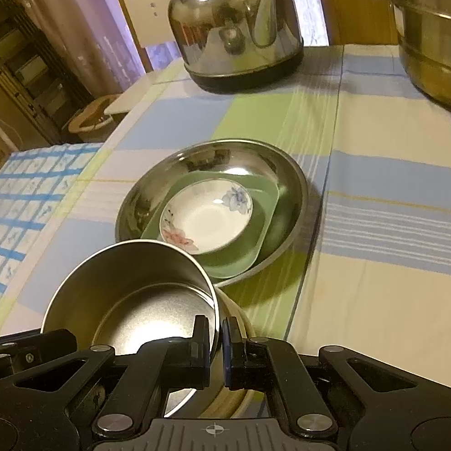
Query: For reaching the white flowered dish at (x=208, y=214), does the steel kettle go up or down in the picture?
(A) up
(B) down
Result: (B) down
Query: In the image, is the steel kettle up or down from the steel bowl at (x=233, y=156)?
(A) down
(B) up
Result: (B) up
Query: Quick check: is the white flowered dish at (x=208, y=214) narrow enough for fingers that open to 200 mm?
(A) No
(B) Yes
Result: (B) Yes
